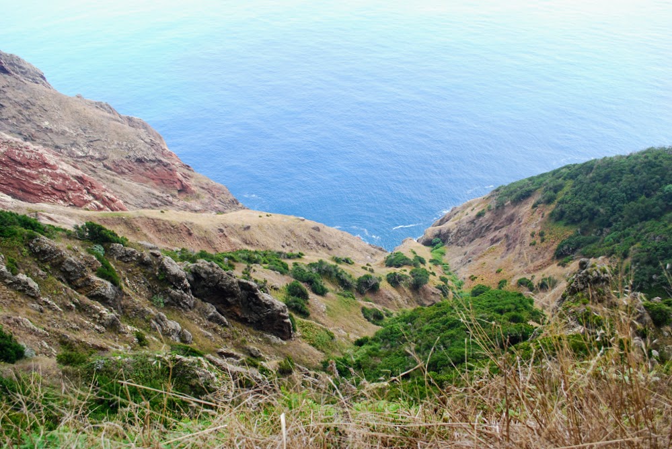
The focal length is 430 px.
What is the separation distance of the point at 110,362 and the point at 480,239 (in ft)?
199

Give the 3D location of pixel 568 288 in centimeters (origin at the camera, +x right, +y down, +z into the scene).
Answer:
(1337, 370, 2466)

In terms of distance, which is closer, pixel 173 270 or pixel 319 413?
pixel 319 413

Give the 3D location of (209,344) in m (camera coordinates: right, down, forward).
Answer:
(-6.79, 6.45, 22.98)

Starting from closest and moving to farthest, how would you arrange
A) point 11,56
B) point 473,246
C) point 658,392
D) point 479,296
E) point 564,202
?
1. point 658,392
2. point 479,296
3. point 564,202
4. point 473,246
5. point 11,56

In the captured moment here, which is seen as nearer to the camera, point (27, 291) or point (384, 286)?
point (27, 291)

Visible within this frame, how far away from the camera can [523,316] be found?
29188mm

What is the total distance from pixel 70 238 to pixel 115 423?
2112 cm

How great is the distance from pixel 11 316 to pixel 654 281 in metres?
39.7

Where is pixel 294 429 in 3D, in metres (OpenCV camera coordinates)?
(-0.46, 2.27, 4.73)

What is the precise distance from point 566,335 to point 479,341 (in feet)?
5.57

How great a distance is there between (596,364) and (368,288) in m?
42.2

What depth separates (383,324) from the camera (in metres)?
38.8

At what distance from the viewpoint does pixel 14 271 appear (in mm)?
17562

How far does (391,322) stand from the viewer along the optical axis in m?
38.2

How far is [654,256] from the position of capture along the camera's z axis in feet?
113

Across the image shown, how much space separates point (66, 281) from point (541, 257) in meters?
48.8

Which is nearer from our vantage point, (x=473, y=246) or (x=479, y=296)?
(x=479, y=296)

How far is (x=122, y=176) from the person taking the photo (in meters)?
66.8

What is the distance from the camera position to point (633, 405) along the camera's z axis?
410 cm

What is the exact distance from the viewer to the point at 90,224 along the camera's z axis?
23.2 meters

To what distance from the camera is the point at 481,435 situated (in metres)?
4.34

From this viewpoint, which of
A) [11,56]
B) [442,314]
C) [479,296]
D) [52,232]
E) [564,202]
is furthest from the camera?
[11,56]
